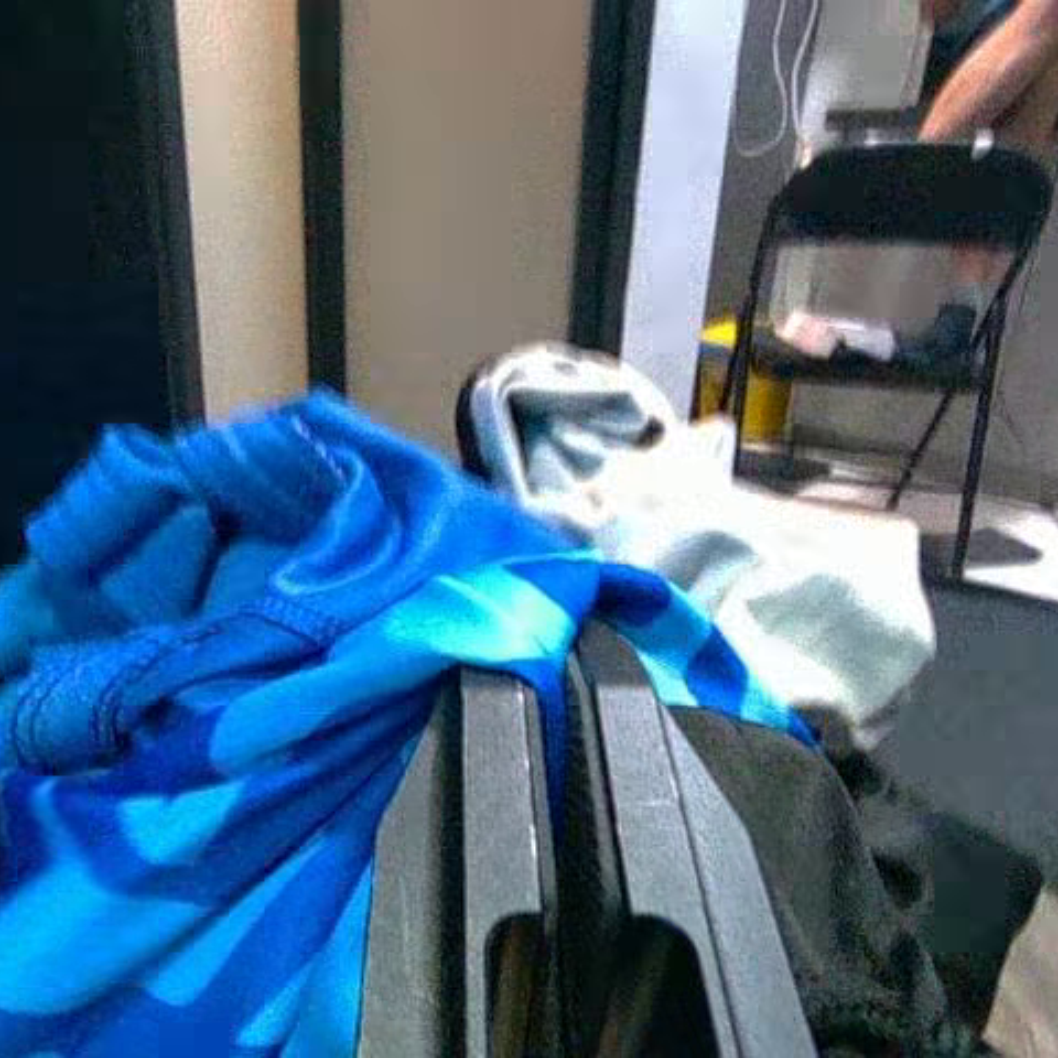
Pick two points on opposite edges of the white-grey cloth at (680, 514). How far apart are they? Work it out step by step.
Physical span ~ 15.4 cm
Endpoints: (469, 392), (927, 658)
Apparent span = sqrt((927 - 469)**2 + (658 - 392)**2) = 530 px
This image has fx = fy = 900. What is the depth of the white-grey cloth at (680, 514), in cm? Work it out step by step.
Depth = focal length * physical span / apparent span = 900 * 15.4 / 530 = 26.2 cm
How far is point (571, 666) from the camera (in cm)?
9.0
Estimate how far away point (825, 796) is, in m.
0.129
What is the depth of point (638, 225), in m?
1.091
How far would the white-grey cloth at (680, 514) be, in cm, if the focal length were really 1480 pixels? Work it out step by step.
Depth = focal length * physical span / apparent span = 1480 * 15.4 / 530 = 43.0 cm
